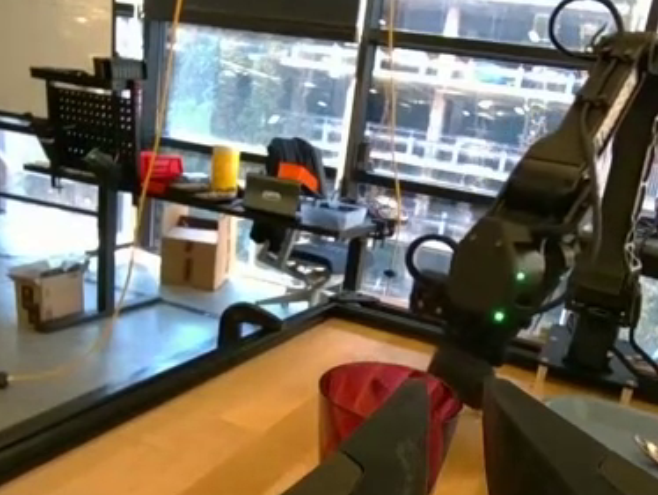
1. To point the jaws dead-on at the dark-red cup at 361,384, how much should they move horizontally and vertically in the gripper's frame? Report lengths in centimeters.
left: 3.7; down: 12.9
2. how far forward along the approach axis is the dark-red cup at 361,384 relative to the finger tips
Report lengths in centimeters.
25.5
